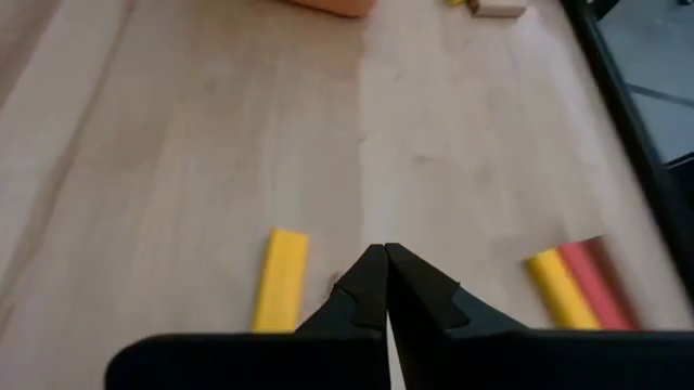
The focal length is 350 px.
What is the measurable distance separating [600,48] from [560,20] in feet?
0.233

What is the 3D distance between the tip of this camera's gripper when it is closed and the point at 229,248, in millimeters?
137

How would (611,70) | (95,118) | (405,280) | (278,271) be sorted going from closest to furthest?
(405,280), (278,271), (95,118), (611,70)

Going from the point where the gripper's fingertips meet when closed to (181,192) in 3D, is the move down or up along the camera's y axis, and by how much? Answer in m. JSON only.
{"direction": "up", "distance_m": 0.022}

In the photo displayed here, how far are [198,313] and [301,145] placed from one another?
13.3 cm

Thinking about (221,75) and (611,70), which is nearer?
(221,75)

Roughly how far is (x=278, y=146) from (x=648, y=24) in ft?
11.280

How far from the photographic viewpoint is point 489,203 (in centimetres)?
29.2

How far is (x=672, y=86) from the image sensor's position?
7.383ft

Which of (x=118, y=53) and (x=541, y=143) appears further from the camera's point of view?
(x=541, y=143)

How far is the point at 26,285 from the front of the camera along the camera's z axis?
17.9 centimetres

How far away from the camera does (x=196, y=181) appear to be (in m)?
0.228

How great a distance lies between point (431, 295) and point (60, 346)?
0.197m

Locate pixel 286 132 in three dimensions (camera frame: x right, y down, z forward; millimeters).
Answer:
(-47, -49, 264)

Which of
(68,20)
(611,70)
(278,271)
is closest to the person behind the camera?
(278,271)

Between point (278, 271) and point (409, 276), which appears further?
point (278, 271)

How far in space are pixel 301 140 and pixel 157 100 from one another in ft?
0.340

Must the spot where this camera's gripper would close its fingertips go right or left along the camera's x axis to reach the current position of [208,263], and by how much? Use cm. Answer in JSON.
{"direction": "left", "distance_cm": 9.4}

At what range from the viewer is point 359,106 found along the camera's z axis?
0.971 feet

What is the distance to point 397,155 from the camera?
0.934 ft

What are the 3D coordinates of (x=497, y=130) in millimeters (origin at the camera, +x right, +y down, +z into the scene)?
(141, -64, 333)

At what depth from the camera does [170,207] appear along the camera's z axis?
0.216 metres

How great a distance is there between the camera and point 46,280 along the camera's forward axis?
0.597 feet

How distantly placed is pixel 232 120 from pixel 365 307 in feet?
0.727

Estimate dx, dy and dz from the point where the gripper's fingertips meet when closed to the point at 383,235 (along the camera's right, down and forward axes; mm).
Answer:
(14, 8, 141)

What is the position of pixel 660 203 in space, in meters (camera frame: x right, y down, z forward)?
(0.301, 0.005, 0.335)

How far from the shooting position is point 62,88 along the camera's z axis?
0.747ft
